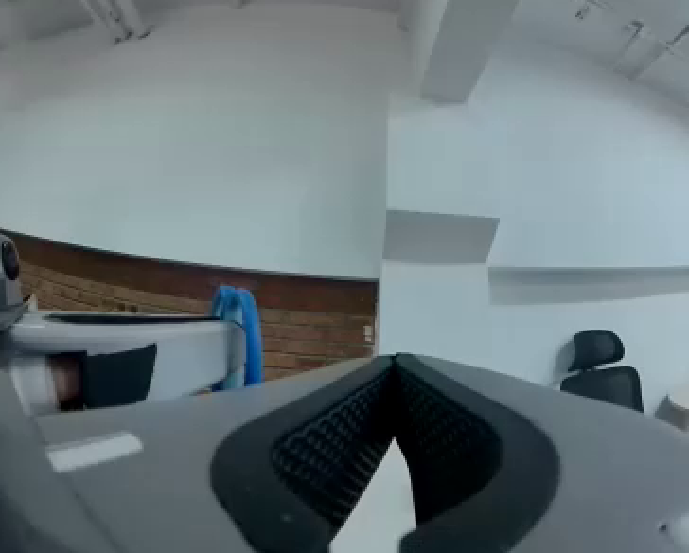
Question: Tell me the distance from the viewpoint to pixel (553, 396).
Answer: 2.7 inches

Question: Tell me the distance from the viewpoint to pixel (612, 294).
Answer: 44.8 inches

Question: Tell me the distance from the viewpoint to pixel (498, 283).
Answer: 46.4 inches

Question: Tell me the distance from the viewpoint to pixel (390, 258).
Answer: 40.2 inches

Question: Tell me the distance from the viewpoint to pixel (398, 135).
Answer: 36.5 inches

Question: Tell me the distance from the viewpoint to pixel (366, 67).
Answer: 47.9 inches

